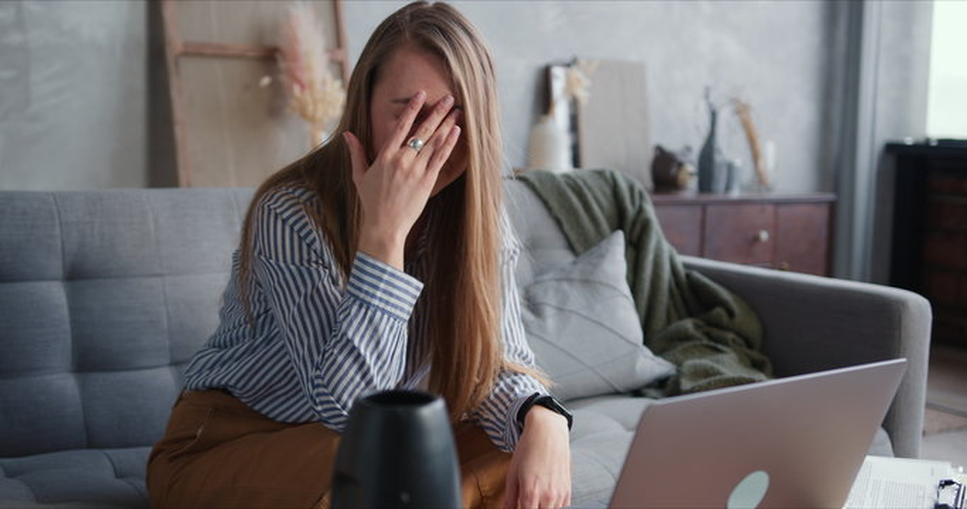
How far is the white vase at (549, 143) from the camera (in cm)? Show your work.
Opposite edges: (549, 115), (549, 171)
Real size ≈ 20.5 cm
Size in pixels = 171 - 115 = 56 px
Focal length ≈ 940 px
Depth = focal length × real size / size in pixels = 940 × 20.5 / 56 = 344.1 cm
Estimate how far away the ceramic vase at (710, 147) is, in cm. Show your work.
Opposite edges: (712, 103), (712, 193)
Real size ≈ 35.6 cm
Size in pixels = 193 - 103 = 90 px
Depth = focal length × real size / size in pixels = 940 × 35.6 / 90 = 371.8 cm
